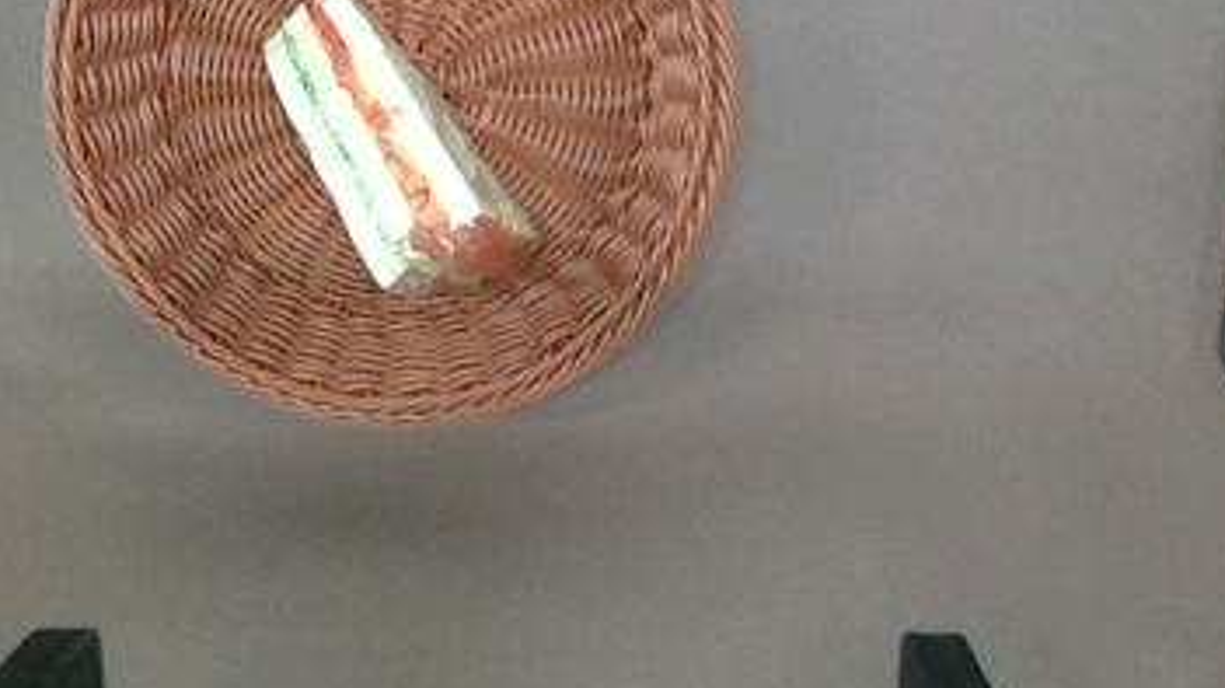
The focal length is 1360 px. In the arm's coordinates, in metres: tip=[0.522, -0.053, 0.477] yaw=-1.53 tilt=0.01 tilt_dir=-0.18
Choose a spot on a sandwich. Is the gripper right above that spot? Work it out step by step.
Sandwich: pixel (399, 144)
Spot straight below the gripper: (578, 178)
Offset right in the picture ~ -0.068 m
Offset up in the picture ~ 0.026 m
Picture right, in the arm's axes = (cos(yaw), sin(yaw)) = (cos(-1.53), sin(-1.53)) = (0.041, -0.999)
Picture up, in the arm's axes = (-sin(yaw), cos(yaw)) = (0.999, 0.041)
Move = offset right * picture right + offset up * picture up = -0.068 * (0.041, -0.999) + 0.026 * (0.999, 0.041) = (0.023, 0.069) m
Goal = tip + move = (0.522, -0.053) + (0.023, 0.069) = (0.545, 0.016) m
Distance to move = sqrt(0.023**2 + 0.069**2) = 0.073 m
Lined up (within 0.02 m)? 0.073 >= 0.02, so no
